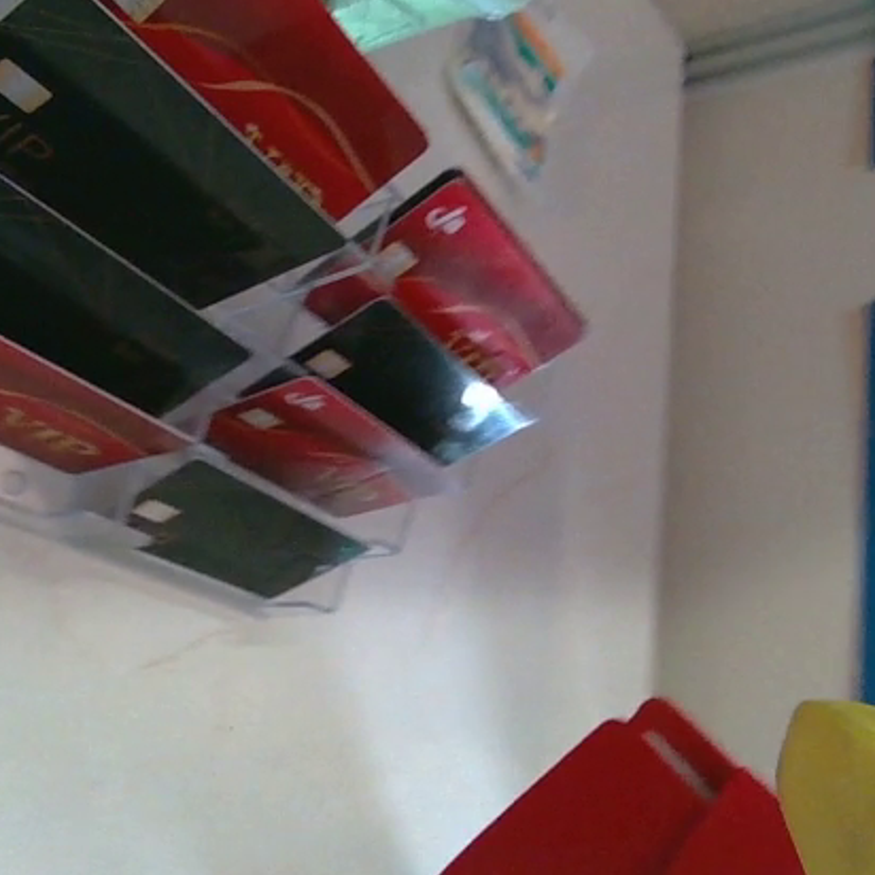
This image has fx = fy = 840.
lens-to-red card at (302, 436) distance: 0.247 m.
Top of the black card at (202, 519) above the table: 0.048 m.
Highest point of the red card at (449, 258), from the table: 0.113 m.
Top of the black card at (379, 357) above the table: 0.092 m.
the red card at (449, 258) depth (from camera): 0.227 m.
